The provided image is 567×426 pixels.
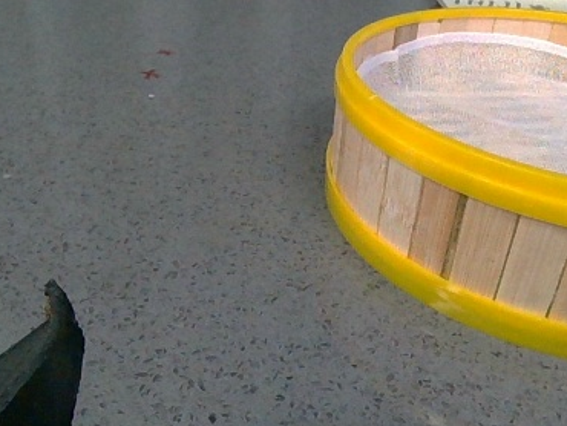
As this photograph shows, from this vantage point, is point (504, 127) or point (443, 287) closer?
point (443, 287)

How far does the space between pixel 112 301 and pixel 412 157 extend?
121mm

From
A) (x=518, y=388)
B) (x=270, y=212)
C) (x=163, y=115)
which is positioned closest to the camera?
(x=518, y=388)

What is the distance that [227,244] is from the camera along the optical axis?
0.261 metres

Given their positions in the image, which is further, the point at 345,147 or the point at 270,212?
the point at 270,212

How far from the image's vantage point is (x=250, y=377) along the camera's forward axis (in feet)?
0.654

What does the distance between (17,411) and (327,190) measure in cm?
22.3

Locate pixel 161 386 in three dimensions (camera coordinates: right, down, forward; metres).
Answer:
(-0.039, 0.055, 0.194)

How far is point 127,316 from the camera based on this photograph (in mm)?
220

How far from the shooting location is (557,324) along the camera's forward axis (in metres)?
0.208

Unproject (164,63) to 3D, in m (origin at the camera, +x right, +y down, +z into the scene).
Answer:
(-0.087, -0.110, 0.446)

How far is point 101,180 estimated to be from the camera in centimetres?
30.0

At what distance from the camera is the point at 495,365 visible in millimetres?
211

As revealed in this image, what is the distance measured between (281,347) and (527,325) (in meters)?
0.086

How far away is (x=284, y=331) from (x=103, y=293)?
70mm

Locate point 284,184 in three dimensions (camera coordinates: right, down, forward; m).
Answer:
(0.000, -0.014, 0.306)

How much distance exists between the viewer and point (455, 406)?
194mm

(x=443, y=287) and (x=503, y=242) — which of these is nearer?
(x=503, y=242)

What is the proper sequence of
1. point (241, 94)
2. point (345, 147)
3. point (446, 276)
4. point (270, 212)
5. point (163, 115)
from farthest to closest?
point (241, 94)
point (163, 115)
point (270, 212)
point (345, 147)
point (446, 276)

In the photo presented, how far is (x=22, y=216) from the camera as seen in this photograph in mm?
270

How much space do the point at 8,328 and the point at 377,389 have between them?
0.419ft

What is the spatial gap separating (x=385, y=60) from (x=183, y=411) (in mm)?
218

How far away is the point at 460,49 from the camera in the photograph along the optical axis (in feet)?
1.174
